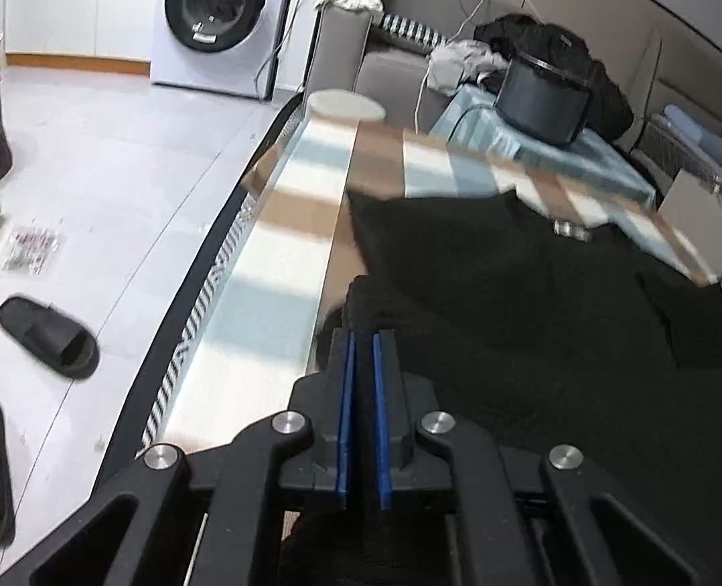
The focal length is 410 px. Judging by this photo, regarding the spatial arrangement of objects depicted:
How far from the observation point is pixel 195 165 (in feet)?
4.75

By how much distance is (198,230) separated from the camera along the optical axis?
3.929 ft

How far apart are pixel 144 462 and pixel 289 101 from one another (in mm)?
2228

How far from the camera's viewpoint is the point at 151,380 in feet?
2.57

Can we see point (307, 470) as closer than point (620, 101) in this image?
Yes

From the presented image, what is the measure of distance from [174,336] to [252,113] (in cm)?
144.3

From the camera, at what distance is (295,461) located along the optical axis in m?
0.07

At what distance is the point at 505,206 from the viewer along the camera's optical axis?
18.33 inches

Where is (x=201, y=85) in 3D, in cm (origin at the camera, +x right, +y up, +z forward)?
(-88.0, 111.0, 194.2)

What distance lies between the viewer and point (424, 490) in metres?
0.07

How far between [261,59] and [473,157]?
173.3 centimetres

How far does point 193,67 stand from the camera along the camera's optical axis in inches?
73.87

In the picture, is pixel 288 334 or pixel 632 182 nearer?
pixel 288 334

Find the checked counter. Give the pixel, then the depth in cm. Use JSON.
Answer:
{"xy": [275, 283], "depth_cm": 32.2}

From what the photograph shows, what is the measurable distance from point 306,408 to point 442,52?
1800 millimetres

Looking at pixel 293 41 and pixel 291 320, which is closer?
pixel 291 320

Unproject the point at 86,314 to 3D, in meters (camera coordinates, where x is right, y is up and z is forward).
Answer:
(-0.670, -0.074, 0.858)

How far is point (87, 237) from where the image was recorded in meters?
1.04
